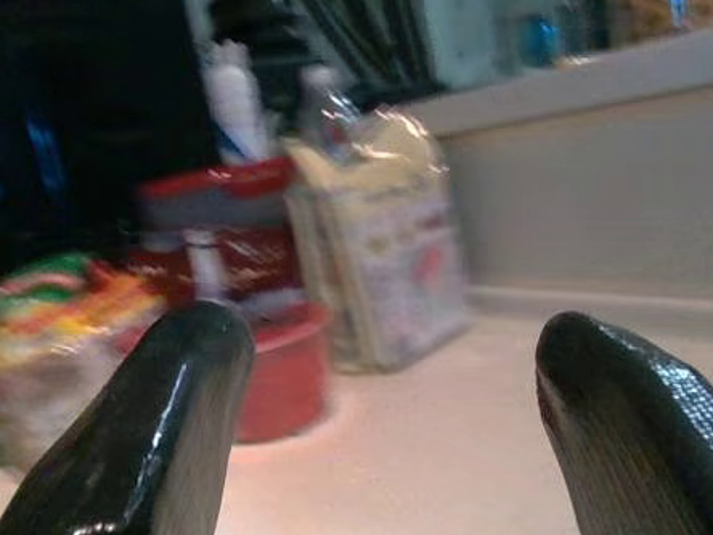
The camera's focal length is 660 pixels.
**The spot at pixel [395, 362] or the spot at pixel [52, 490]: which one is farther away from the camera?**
The spot at pixel [395, 362]

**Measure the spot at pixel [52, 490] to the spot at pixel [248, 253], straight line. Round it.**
Around 0.55 m

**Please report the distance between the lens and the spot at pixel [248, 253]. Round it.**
Around 0.61 m

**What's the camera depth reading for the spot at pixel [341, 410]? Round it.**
Around 0.57 m

